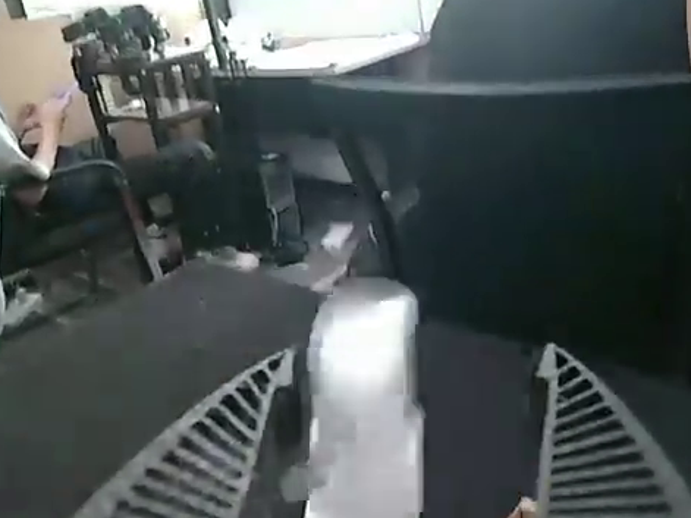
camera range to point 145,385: 55.7cm
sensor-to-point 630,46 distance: 65.7cm
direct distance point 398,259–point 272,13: 240.4cm
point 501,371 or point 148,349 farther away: point 148,349
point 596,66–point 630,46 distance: 3.6cm
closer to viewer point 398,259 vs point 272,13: point 398,259
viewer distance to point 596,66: 67.4cm
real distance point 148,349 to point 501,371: 30.9cm
